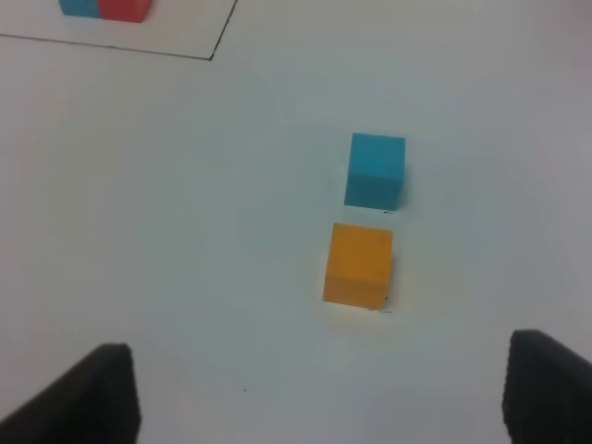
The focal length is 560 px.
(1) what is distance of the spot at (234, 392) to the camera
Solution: 13.2 inches
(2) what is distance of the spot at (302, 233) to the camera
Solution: 16.1 inches
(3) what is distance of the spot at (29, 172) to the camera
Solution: 16.9 inches
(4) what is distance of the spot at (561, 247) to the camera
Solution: 16.3 inches
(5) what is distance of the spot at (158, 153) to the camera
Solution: 17.7 inches
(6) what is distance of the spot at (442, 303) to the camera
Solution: 15.0 inches
